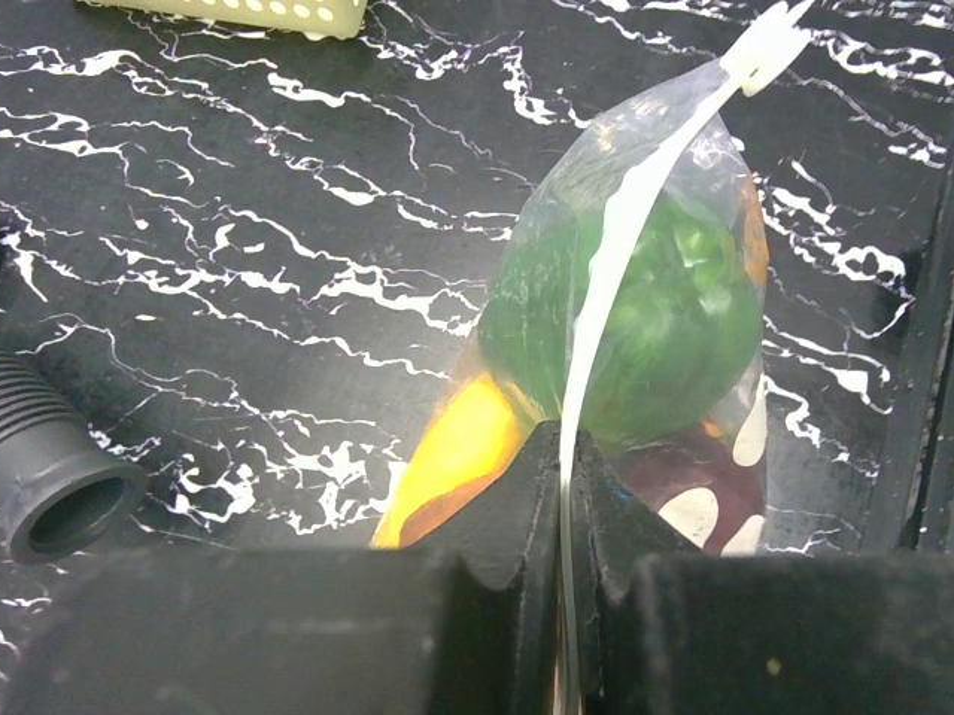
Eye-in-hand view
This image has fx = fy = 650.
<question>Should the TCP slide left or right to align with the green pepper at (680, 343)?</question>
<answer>right</answer>
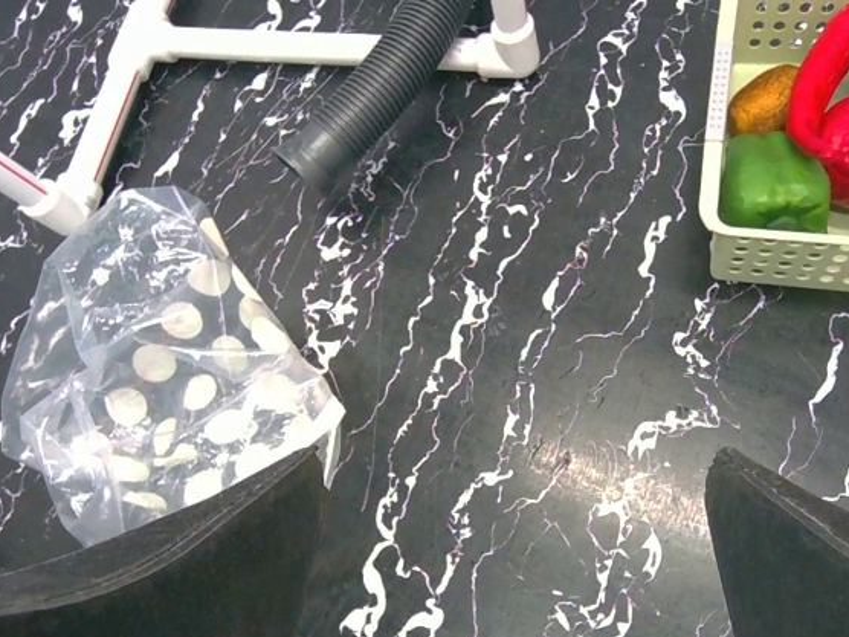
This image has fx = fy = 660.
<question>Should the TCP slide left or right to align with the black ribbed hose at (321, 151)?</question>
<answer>left</answer>
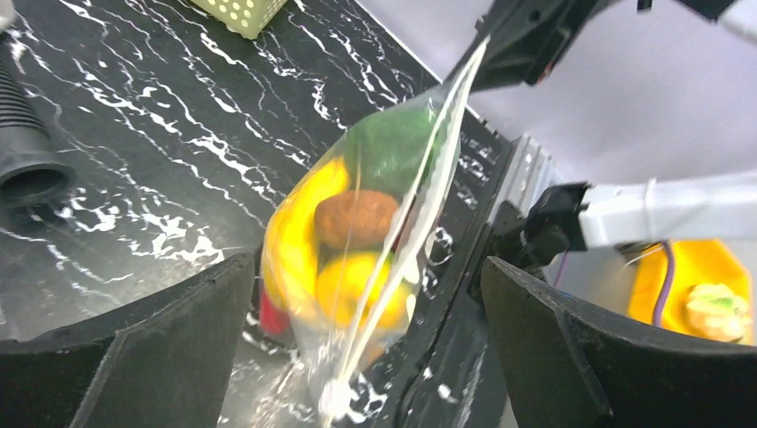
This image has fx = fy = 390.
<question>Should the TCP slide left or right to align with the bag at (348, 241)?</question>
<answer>left</answer>
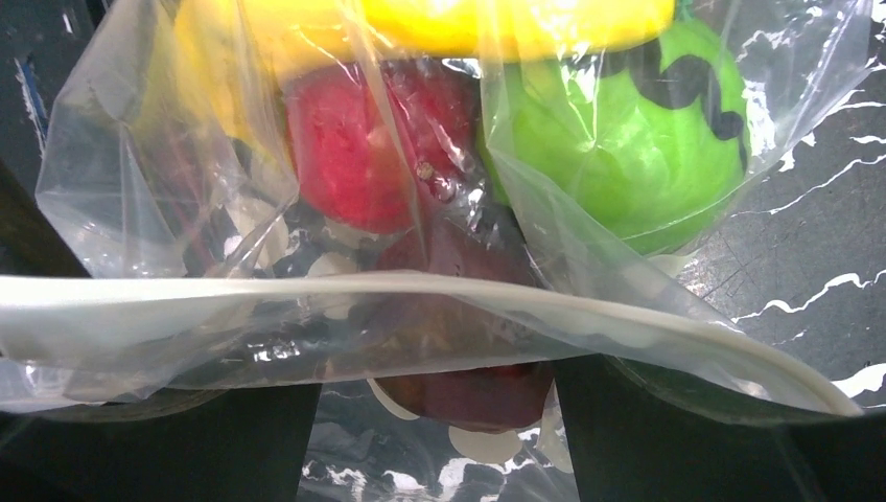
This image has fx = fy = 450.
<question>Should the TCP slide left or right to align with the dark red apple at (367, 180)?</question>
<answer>left</answer>
